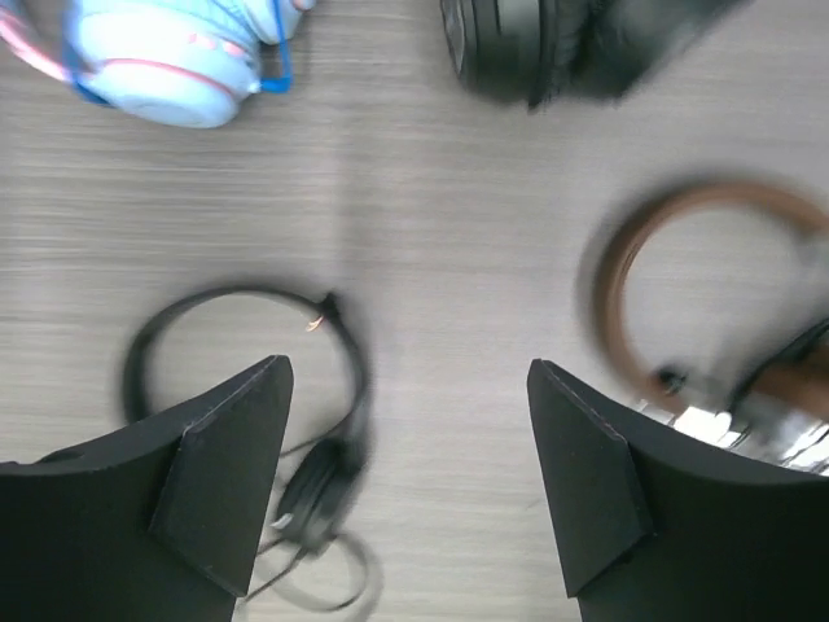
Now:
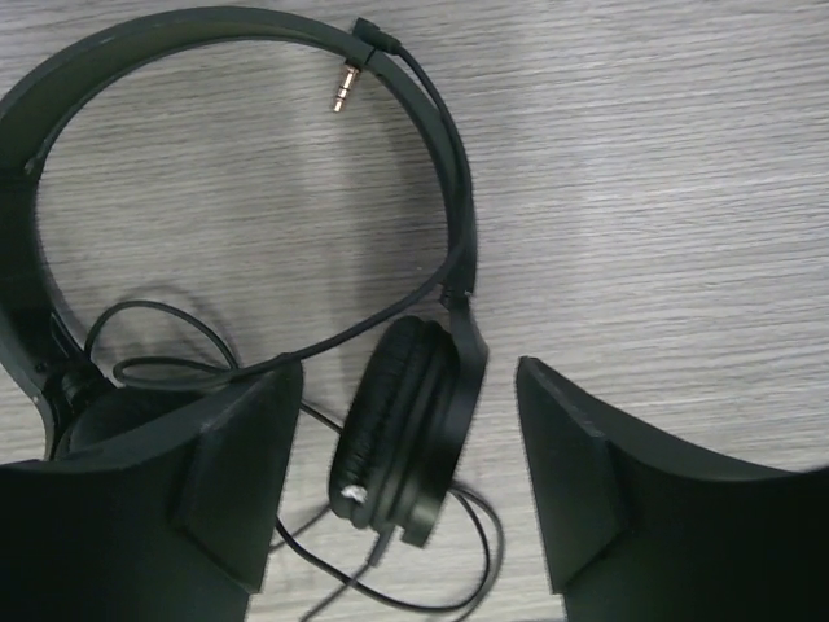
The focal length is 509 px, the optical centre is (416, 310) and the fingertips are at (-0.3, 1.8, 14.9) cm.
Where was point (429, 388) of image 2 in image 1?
[330, 473]
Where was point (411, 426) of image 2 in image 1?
[318, 487]
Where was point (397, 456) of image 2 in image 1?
[309, 499]
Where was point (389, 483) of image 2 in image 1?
[304, 511]
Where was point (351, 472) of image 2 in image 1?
[286, 508]
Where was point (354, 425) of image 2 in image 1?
[291, 485]
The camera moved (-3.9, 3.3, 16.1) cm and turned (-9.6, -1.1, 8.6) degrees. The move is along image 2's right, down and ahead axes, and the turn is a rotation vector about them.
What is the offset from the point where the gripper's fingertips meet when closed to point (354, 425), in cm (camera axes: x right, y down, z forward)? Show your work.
In image 1: (291, 485)
Lens distortion: too large to triangulate
Depth by eye ~ 13.7 cm
Right of the camera = (x - centre x) * depth / focal length = (354 - 416) * 13.7 / 509 = -1.7 cm
Down from the camera = (y - centre y) * depth / focal length = (425 - 310) * 13.7 / 509 = 3.1 cm
From the fingertips = (right, down, depth) - fingertips = (-1.7, 3.1, 13.7) - (-0.3, 1.8, 14.9) = (-1.4, 1.3, -1.2) cm
Is that point where the fingertips would close? yes
